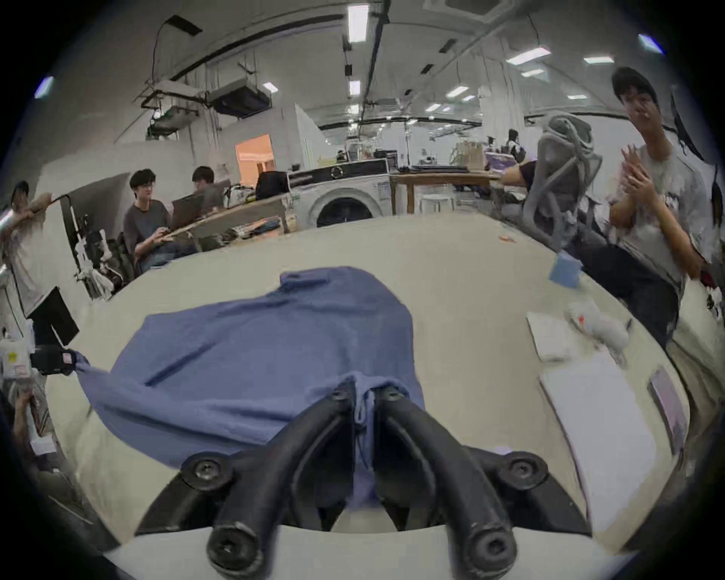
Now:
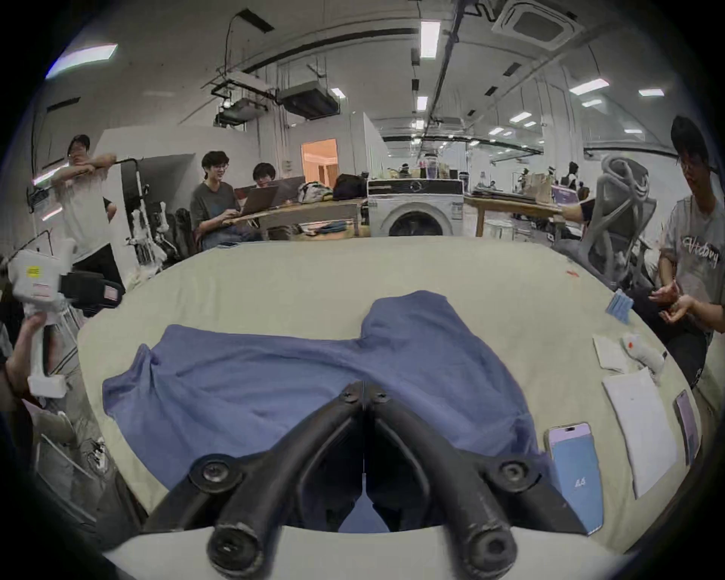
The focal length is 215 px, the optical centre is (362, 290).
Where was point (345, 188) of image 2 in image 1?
[267, 186]
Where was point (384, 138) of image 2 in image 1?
[320, 127]
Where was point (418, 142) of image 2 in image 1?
[355, 126]
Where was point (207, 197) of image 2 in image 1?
[139, 219]
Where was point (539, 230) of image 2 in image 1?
[483, 199]
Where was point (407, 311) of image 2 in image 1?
[295, 316]
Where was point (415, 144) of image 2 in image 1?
[353, 129]
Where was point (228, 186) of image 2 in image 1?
[159, 203]
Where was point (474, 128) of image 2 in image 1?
[411, 107]
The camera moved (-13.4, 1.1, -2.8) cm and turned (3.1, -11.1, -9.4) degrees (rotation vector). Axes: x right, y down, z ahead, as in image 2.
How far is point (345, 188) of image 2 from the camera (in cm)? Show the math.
Same point in image 1: (267, 186)
Lens distortion: too large to triangulate
Estimated depth ≈ 124.0 cm
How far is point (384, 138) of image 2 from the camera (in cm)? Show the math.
Same point in image 1: (320, 127)
Lens distortion: too large to triangulate
Estimated depth ≈ 649.6 cm
